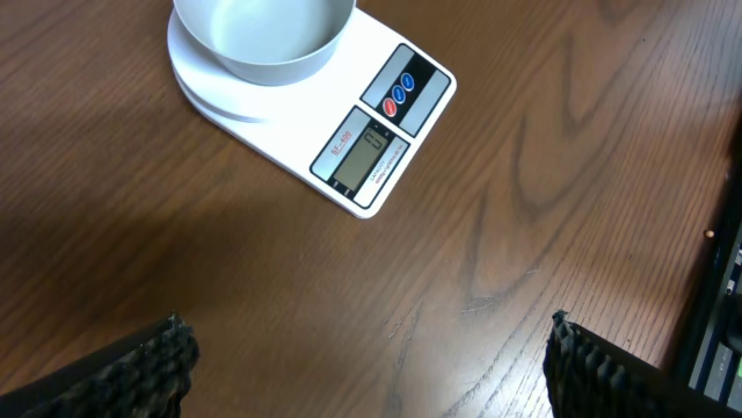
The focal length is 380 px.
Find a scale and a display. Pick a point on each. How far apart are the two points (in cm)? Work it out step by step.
Scale: at (339, 125), depth ≈ 29.9 cm
Display: at (369, 146), depth ≈ 30.3 cm
Difference in the image plane ≈ 2.9 cm
Depth difference = 30.3 - 29.9 = 0.4 cm
Distance = √(difference in the image plane² + depth difference²) = √(2.9² + 0.4²) = 2.9 cm
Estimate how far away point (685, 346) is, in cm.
30.8
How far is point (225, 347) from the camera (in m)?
0.272
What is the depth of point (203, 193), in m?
0.296
